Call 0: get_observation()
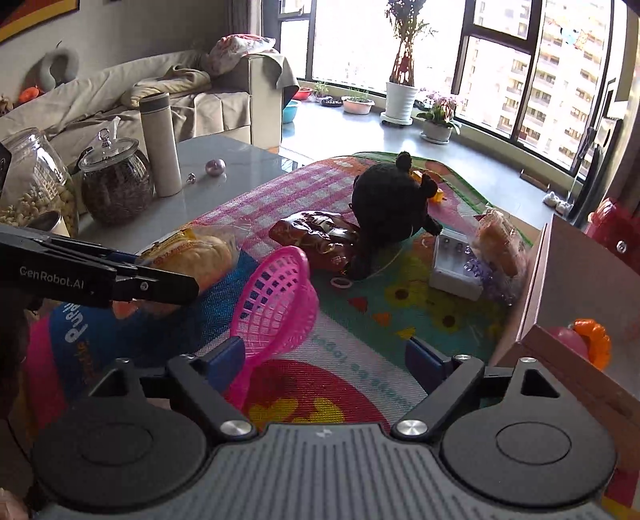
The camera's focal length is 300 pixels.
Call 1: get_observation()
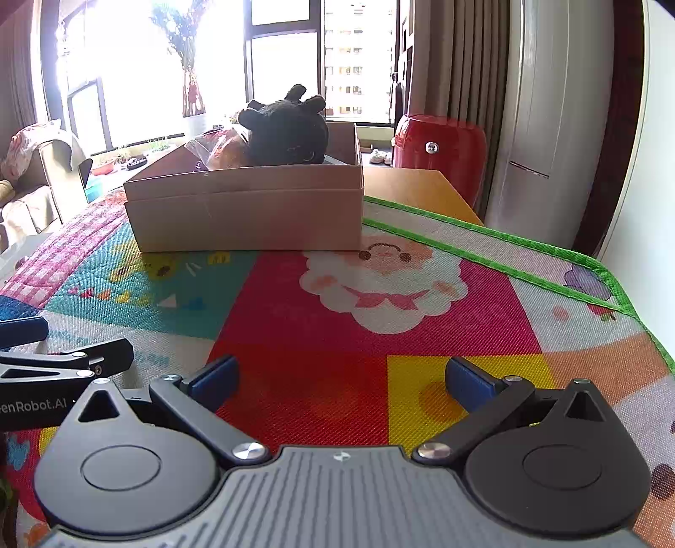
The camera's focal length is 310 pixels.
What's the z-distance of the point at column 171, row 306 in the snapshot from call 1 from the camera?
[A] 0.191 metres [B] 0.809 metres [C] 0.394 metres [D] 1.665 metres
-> A
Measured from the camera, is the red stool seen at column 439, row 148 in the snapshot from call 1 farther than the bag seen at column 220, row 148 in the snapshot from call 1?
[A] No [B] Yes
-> B
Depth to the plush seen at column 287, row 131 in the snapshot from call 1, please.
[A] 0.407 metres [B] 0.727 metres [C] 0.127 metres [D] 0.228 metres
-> D
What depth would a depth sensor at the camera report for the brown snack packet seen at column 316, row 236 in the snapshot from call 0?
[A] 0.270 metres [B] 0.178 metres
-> A
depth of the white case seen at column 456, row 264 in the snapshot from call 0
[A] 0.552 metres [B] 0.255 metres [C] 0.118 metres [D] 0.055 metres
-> B
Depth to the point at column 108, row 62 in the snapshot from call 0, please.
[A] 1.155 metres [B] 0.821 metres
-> A
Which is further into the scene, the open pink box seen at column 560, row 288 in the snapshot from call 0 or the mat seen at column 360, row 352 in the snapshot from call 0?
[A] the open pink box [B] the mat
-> A
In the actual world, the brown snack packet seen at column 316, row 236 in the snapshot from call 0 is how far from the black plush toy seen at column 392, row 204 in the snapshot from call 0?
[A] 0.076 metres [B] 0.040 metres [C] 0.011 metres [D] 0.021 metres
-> A
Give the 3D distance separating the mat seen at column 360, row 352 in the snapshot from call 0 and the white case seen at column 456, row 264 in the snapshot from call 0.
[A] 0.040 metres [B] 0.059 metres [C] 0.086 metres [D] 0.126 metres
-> D
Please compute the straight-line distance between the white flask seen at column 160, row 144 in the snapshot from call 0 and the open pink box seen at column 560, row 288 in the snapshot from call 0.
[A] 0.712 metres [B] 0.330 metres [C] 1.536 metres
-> A
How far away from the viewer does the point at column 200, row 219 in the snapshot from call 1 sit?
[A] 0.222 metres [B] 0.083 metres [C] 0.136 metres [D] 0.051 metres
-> A
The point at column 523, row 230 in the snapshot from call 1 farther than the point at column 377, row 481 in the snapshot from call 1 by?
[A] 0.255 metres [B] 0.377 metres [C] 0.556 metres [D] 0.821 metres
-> D
